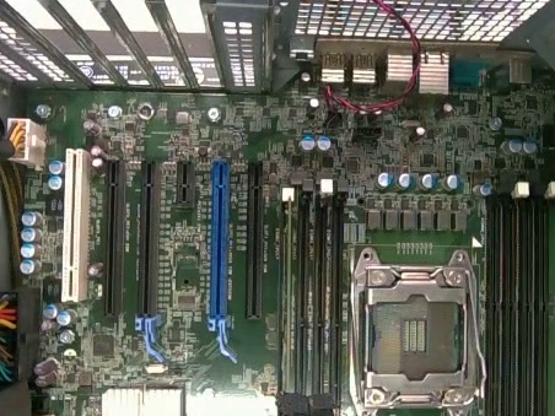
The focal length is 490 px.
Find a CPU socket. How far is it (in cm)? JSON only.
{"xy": [415, 357], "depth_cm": 28.8}
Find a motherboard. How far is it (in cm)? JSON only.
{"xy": [236, 253], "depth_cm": 28.8}
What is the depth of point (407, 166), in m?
0.29
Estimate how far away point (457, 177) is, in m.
0.29
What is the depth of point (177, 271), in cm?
28.6
